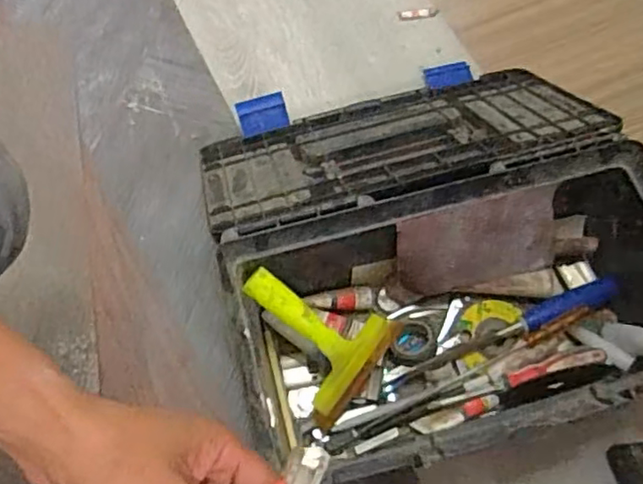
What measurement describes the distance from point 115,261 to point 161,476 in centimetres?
39.0

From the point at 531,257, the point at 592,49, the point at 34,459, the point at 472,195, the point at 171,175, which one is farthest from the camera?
the point at 592,49

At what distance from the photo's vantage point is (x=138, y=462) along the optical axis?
309 mm

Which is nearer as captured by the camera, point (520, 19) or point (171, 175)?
point (171, 175)

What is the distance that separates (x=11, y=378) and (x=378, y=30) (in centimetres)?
62.8

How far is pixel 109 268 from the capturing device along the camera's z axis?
65.7 cm

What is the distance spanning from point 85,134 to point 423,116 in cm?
39.8

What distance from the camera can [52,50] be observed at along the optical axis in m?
0.790

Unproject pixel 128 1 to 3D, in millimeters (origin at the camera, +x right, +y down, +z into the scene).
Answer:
(-259, -322, 816)

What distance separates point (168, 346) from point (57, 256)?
16.7cm

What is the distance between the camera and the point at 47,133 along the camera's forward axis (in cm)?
72.5

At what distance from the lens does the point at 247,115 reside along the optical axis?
69.7 cm

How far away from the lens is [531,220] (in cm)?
56.6

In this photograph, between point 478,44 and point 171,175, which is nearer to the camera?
point 171,175

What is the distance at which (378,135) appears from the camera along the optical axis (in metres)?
0.654

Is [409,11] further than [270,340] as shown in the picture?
Yes

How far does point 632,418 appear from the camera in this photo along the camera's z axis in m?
0.582

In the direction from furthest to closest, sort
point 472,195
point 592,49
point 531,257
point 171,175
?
point 592,49, point 171,175, point 531,257, point 472,195

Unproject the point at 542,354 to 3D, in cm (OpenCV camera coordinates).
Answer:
(21.1, 10.6, 58.0)

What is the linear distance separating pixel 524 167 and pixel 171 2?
52.7 centimetres

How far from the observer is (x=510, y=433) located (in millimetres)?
461

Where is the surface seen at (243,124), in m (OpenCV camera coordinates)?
(-0.089, -0.134, 0.699)

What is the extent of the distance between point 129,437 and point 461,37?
2.178ft
